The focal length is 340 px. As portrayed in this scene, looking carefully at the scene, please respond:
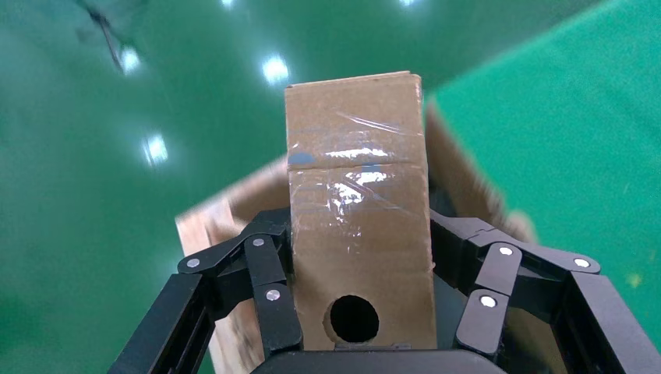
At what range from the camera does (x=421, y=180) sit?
0.126m

